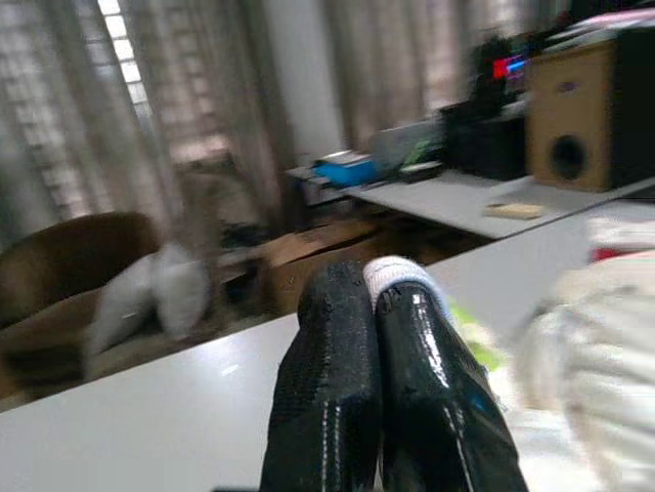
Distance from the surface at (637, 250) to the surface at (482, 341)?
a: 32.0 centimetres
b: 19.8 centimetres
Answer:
a: 32.0 centimetres
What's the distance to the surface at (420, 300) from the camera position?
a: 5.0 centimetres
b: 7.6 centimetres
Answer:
b: 7.6 centimetres
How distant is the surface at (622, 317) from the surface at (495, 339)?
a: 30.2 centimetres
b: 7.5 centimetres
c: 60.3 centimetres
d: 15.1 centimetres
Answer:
d: 15.1 centimetres
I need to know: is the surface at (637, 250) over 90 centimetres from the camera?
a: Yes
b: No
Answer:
b: No
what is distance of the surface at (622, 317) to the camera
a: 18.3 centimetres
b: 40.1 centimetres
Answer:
b: 40.1 centimetres
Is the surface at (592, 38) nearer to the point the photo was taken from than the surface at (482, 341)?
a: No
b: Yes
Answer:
a: No
